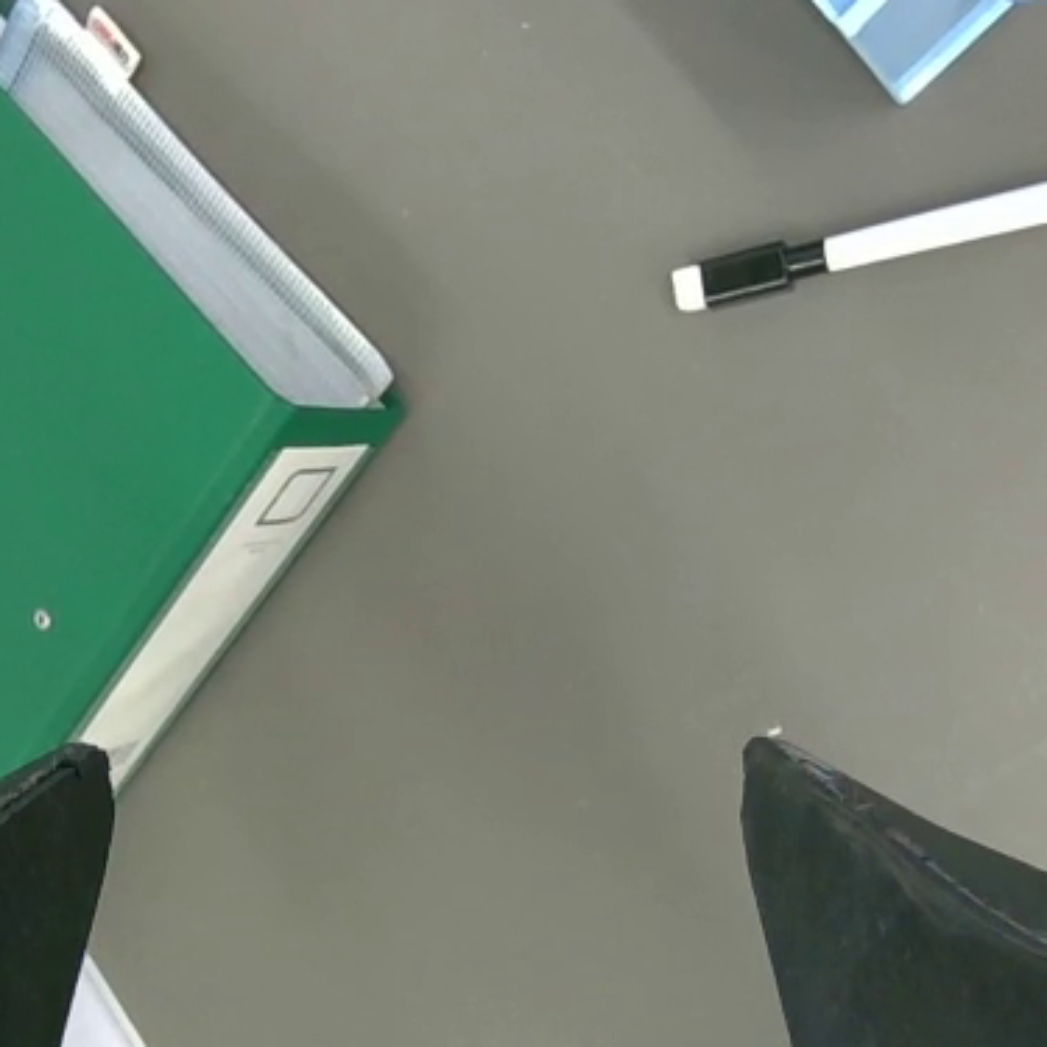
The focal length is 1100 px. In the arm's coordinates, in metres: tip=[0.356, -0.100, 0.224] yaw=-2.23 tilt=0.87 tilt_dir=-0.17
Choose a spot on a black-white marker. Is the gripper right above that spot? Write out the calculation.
Black-white marker: pixel (749, 275)
Where the gripper would land: (761, 611)
Offset right in the image: about -0.003 m
Offset up in the image: about 0.095 m
Image right, in the arm's axes = (cos(yaw), sin(yaw)) = (cos(-2.23), sin(-2.23)) = (-0.612, -0.790)
Image up, in the arm's axes = (-sin(yaw), cos(yaw)) = (0.790, -0.612)
Move = offset right * image right + offset up * image up = -0.003 * (-0.612, -0.790) + 0.095 * (0.790, -0.612) = (0.077, -0.056) m
Goal = tip + move = (0.356, -0.100) + (0.077, -0.056) = (0.433, -0.156) m
Length of the move = sqrt(0.077^2 + (-0.056)^2) = 0.095 m
Lined up (within 0.02 m)? 0.095 >= 0.02, so no
